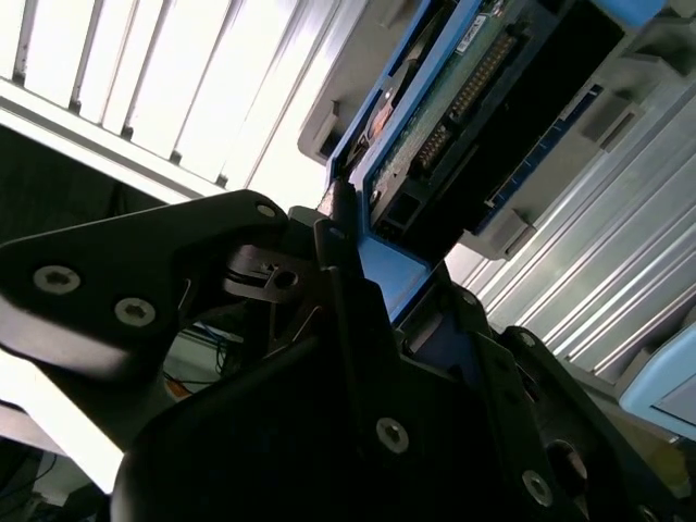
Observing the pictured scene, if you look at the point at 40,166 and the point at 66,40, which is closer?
the point at 66,40

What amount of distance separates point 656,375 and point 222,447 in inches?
19.02

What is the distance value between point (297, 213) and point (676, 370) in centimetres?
45.4

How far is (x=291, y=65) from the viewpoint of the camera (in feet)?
1.015

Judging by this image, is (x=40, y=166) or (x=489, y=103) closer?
(x=489, y=103)

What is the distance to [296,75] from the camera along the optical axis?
31.3 centimetres

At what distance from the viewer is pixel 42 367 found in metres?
0.068

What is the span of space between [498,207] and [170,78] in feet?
0.865

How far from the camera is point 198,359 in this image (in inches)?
52.94

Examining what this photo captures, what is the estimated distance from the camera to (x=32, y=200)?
1.243 meters

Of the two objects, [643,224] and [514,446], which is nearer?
[514,446]

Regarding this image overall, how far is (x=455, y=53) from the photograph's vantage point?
0.134 meters

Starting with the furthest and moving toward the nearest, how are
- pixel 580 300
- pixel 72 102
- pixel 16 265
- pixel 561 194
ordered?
pixel 580 300 > pixel 561 194 > pixel 72 102 > pixel 16 265

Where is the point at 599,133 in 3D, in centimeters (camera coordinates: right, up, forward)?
(18.4, 9.0, 31.0)

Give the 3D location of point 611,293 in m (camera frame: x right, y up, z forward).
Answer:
(0.257, -0.035, 0.414)

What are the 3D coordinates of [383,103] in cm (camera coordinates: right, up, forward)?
(1.7, 7.3, 20.4)

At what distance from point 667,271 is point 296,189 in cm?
35.4

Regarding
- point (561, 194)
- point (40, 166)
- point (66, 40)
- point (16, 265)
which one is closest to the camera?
point (16, 265)

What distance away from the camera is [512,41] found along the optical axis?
0.370ft

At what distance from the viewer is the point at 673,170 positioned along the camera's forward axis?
34.9 centimetres

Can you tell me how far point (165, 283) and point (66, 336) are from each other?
0.060 feet

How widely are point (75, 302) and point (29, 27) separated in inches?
13.08

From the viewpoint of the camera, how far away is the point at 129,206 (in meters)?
1.224
